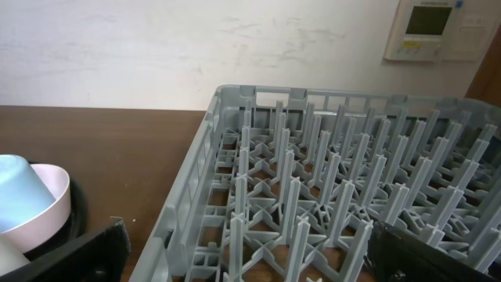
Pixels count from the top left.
The z-distance from the camera to the white bowl seen at [28, 235] is 259mm.
Measured from the fingertips, the light blue cup is 285mm away.
The alignment correction needed for the white bowl seen at [28, 235] in the gripper frame is 227mm left and 126mm down.
